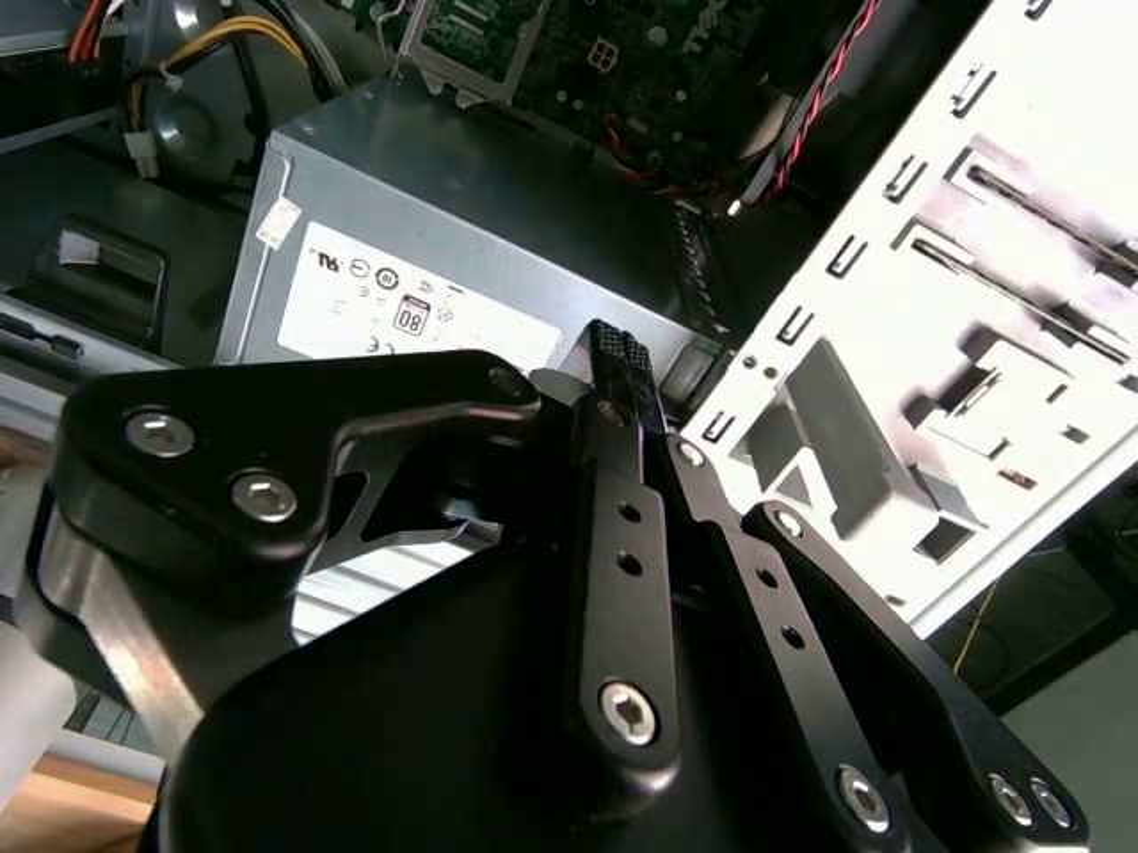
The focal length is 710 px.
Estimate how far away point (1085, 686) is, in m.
1.693
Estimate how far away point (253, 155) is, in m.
0.331
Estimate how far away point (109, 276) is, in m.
0.210
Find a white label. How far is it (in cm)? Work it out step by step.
Location: (281, 214)
Edges: (265, 242), (291, 203)
Apparent size = sqrt((291 - 265)**2 + (242 - 203)**2) = 47 px
Real size ~ 1.4 cm
Depth = focal length * real size / apparent size = 710 * 1.4 / 47 = 21.1 cm
